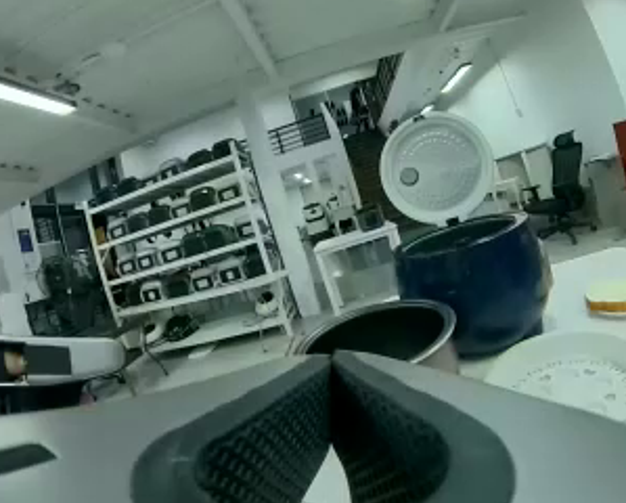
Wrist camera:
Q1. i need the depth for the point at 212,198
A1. 3.21 m.

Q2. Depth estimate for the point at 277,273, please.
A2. 3.08 m.

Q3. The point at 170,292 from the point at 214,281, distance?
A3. 0.55 m.

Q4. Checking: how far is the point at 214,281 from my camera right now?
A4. 3.34 m.

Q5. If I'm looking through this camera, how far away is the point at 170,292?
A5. 3.41 m.

